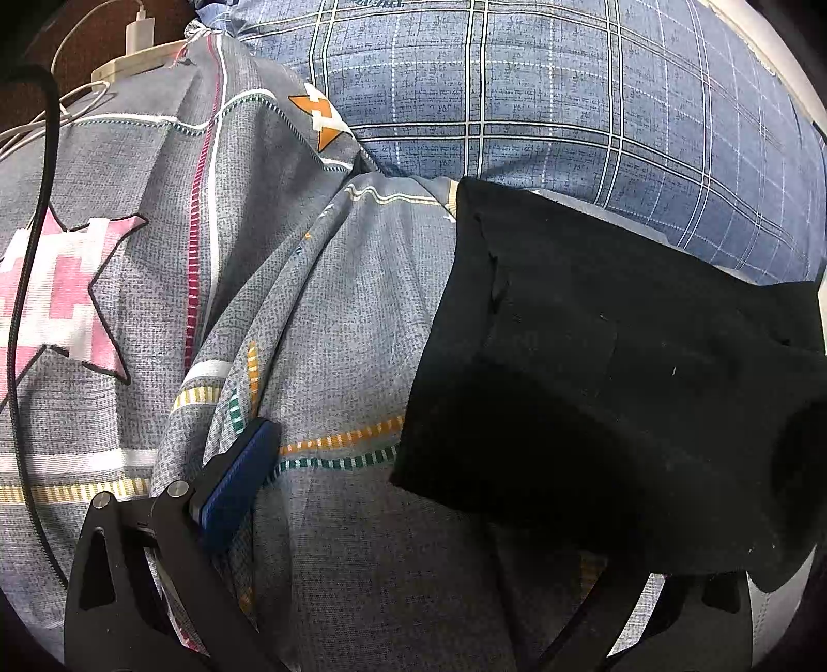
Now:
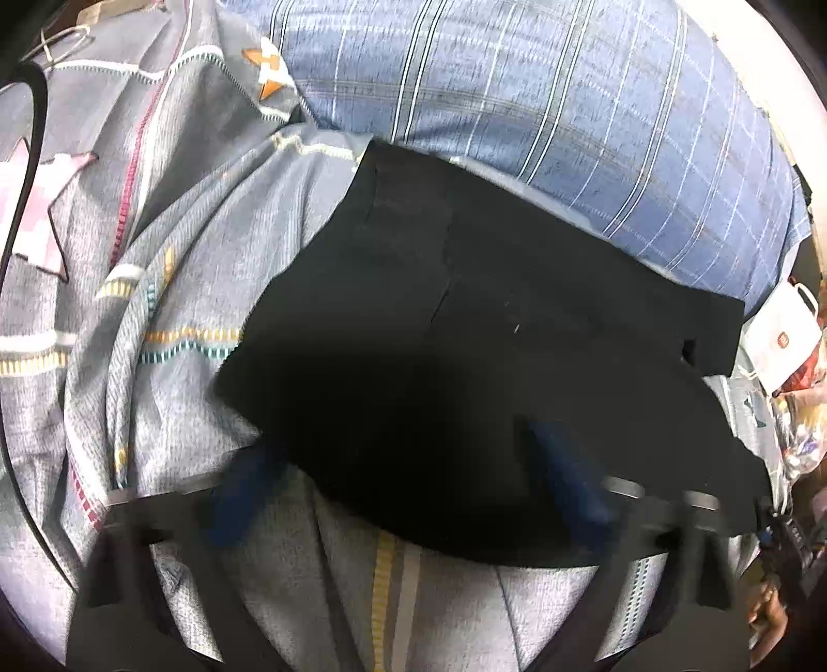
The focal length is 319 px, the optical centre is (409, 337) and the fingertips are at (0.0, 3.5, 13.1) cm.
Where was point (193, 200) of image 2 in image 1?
[278, 270]
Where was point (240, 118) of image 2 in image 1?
[304, 170]
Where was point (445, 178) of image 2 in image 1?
[545, 216]
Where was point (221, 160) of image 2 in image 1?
[294, 220]
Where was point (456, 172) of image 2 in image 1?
[552, 208]
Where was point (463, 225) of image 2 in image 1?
[582, 267]
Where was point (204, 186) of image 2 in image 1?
[288, 251]
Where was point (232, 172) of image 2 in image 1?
[316, 232]
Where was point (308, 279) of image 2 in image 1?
[463, 352]
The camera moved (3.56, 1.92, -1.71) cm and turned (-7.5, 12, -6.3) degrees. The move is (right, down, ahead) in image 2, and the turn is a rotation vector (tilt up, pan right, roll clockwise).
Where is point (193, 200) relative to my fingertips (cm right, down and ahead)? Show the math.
In image 1: (278, 270)
Lens distortion: too large to triangulate
Estimated depth ≈ 14.1 cm
Right of the camera ≈ -12.6 cm
Down from the camera ≈ -8.0 cm
From the fingertips = (right, down, depth) - fingertips = (-12.6, -8.0, 14.1) - (0.0, 3.5, 13.1) = (-12.6, -11.5, 1.0) cm
Between the fingers? no
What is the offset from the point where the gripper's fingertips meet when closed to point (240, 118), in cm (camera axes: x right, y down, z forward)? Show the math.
In image 1: (304, 170)
Lens distortion: too large to triangulate
Estimated depth ≈ 19.0 cm
Right of the camera ≈ -14.1 cm
Down from the camera ≈ -18.3 cm
From the fingertips = (right, down, depth) - fingertips = (-14.1, -18.3, 19.0) - (0.0, 3.5, 13.1) = (-14.1, -21.8, 5.9) cm
Between the fingers? no
